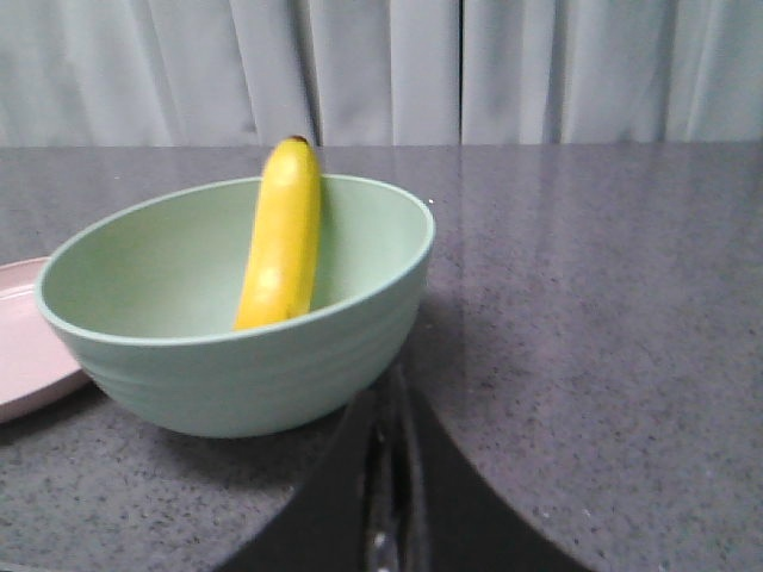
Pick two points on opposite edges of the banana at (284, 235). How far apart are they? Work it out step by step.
Actual span ≈ 3.9 cm
Edge pixels: (253, 230), (317, 242)
Apparent span = √((317 − 253)² + (242 − 230)²) = 65 px
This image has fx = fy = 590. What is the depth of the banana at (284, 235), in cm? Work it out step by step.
Depth = focal length × actual span ÷ apparent span = 590 × 3.9 ÷ 65 = 35.4 cm
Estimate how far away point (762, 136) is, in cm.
69.3
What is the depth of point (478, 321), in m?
0.40
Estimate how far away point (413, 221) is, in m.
0.34
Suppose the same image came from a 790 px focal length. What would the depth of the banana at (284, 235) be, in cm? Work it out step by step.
Depth = focal length × actual span ÷ apparent span = 790 × 3.9 ÷ 65 = 47.4 cm
